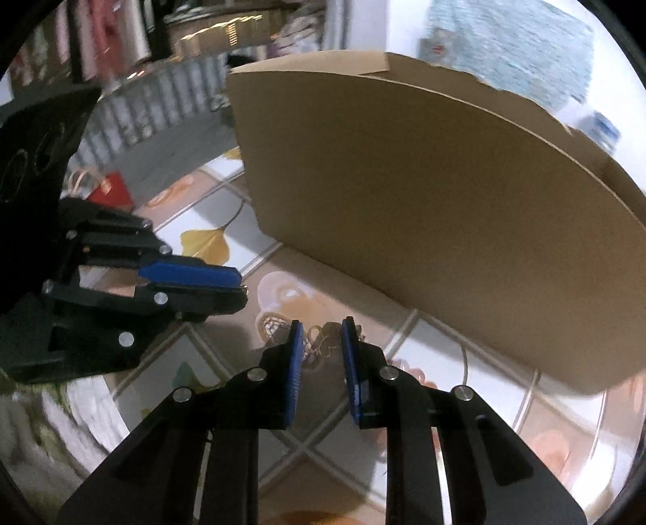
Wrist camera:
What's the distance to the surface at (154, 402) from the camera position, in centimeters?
10.0 centimeters.
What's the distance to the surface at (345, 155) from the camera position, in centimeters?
8.6 centimeters.
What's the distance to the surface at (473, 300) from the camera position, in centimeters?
10.0 centimeters.
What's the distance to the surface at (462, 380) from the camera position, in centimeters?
10.7 centimeters.
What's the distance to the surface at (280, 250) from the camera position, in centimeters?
16.3 centimeters.
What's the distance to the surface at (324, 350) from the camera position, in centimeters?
12.2 centimeters.
